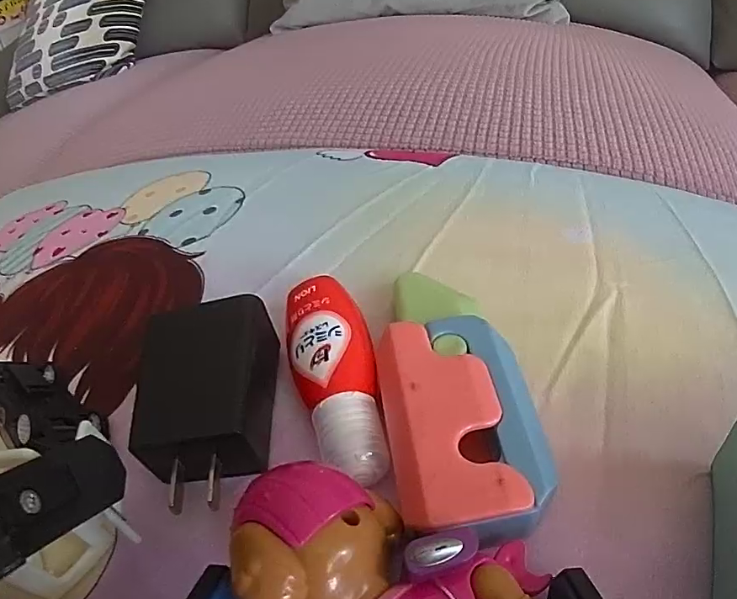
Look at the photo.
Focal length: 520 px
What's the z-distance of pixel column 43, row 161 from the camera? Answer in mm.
Estimated at 557 millimetres.
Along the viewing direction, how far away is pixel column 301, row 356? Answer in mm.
I'd estimate 161 millimetres.
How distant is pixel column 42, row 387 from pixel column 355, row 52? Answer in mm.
About 466 millimetres apart.
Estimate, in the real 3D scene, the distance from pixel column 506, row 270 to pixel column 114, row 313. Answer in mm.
My estimate is 168 millimetres.
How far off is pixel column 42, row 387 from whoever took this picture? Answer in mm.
Its depth is about 170 millimetres.
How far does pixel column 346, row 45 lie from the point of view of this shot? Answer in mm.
About 542 millimetres.
